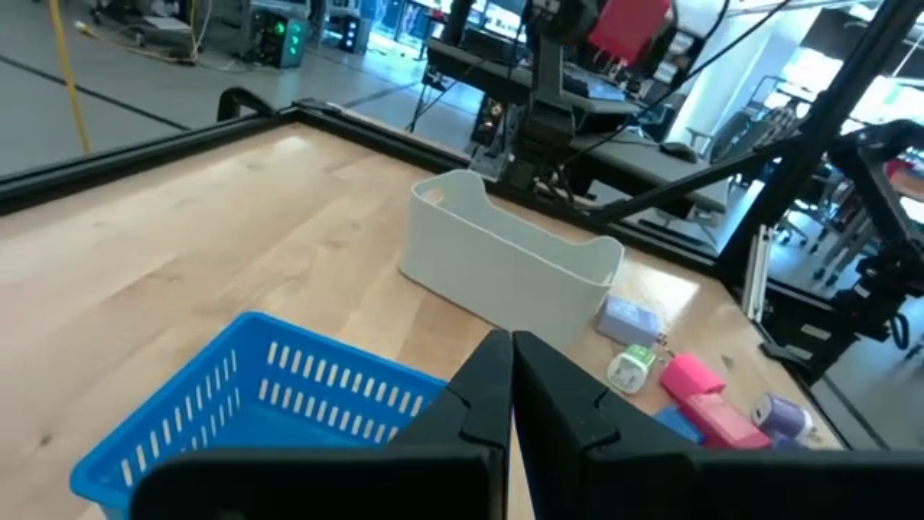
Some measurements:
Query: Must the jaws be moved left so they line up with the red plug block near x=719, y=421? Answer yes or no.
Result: No.
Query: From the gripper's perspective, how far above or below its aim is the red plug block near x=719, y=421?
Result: Down by 187 mm.
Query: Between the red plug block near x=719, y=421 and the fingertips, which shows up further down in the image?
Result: The red plug block near x=719, y=421.
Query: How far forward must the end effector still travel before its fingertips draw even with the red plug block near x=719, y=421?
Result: 208 mm.
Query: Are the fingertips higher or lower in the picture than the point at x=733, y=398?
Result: Higher.
